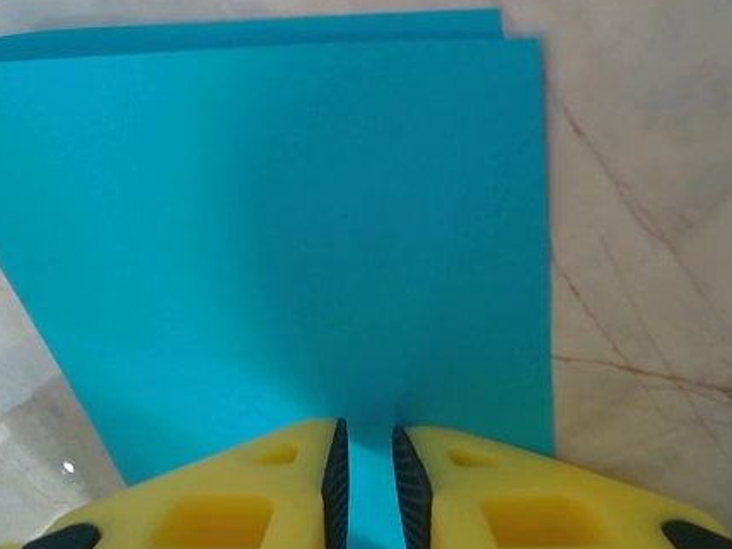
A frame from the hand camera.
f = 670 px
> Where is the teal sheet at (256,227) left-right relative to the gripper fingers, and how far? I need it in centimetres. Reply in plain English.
The lateral move that lines the hand up with the teal sheet at (256,227) is 1.5 centimetres to the left.
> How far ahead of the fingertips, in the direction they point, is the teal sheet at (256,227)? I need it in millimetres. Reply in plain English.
The remaining forward travel before the fingers are even with the teal sheet at (256,227) is 6 millimetres.
